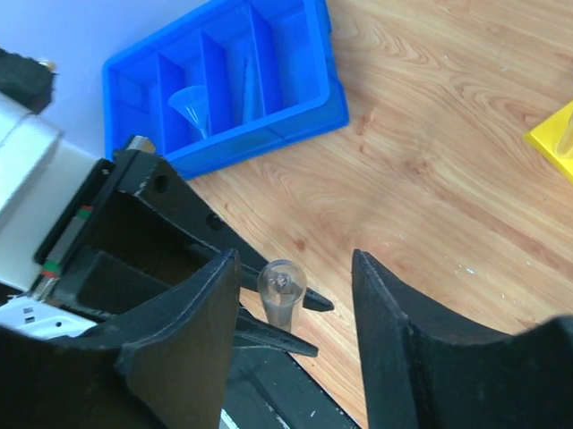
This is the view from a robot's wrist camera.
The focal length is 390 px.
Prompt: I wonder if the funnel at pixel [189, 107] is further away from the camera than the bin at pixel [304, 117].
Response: yes

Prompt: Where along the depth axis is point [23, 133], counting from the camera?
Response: It's about 108 mm away.

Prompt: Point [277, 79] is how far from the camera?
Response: Roughly 525 mm.

